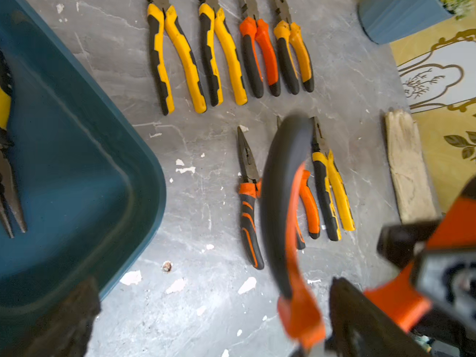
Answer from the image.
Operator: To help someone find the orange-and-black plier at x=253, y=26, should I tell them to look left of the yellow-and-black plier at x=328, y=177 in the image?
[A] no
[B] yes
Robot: [B] yes
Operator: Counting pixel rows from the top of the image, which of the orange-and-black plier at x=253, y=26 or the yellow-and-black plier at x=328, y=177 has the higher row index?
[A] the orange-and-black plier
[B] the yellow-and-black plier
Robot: [B] the yellow-and-black plier
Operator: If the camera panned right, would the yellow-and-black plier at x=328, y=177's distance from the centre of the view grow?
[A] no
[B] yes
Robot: [A] no
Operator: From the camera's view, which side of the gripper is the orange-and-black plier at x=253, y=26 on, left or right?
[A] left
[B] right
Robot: [B] right
